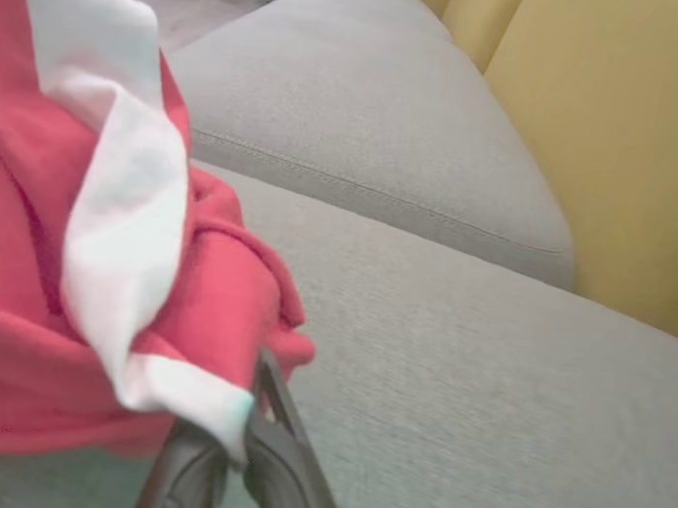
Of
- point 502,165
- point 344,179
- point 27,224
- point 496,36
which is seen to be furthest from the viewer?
point 496,36

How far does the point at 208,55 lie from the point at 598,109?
53.4 centimetres

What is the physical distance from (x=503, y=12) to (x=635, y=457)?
4.867 ft

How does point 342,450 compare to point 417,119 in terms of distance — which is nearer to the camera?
point 342,450

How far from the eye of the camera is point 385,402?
198 millimetres

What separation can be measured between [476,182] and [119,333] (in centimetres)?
52.6

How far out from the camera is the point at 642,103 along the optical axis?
2.209ft

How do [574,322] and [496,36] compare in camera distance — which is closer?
[574,322]

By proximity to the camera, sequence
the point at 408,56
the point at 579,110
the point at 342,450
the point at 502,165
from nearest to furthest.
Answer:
the point at 342,450, the point at 502,165, the point at 579,110, the point at 408,56

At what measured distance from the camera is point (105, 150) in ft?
0.318

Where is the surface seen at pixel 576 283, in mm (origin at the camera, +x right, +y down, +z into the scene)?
(267, 37, 620)

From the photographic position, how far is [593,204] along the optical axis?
666 millimetres

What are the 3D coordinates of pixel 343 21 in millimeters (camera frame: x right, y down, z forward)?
(2, -461, 1055)

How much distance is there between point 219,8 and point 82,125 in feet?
10.081

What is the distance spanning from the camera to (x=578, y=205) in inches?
27.13

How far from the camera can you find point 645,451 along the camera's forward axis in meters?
0.244

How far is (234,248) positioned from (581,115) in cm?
80.7

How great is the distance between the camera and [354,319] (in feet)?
0.772

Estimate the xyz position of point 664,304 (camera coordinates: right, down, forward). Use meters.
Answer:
(0.307, 0.052, 0.526)

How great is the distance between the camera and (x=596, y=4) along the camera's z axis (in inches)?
37.43

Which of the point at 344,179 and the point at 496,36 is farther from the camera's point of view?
the point at 496,36

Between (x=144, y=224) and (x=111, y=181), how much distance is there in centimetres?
1.2

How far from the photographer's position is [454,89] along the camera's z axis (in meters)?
0.873
